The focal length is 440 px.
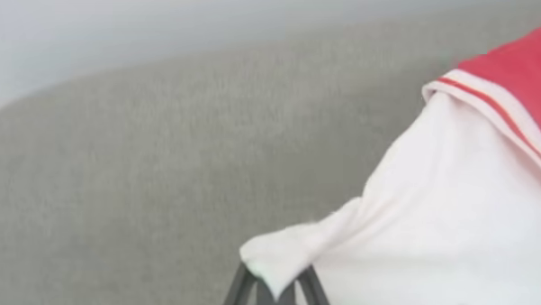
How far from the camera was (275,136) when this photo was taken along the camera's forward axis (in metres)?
0.293

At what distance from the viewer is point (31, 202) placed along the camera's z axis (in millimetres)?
302

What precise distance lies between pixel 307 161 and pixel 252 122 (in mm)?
48

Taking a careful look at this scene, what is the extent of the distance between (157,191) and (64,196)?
0.066 meters

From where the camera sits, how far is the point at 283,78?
0.312 meters

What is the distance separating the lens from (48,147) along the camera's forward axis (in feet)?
1.043

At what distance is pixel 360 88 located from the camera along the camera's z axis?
300 mm

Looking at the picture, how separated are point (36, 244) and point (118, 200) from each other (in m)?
0.061

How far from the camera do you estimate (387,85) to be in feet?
0.978

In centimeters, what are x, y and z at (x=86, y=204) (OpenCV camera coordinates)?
(-12.1, 3.4, 29.3)

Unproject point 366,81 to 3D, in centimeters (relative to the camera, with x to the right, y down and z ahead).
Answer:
(6.6, -4.8, 30.2)

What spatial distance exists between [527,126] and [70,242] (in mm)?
269

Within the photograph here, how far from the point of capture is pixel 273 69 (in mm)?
316

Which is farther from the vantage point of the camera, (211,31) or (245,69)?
(211,31)

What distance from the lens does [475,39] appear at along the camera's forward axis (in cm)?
30.7

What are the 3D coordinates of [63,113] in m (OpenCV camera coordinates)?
(-0.151, -0.029, 0.329)

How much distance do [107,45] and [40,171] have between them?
20.4 centimetres

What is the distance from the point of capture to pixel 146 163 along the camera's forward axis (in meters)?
0.299

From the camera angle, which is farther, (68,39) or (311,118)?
(68,39)

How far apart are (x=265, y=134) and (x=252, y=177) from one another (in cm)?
3.2

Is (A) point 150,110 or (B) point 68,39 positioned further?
(B) point 68,39
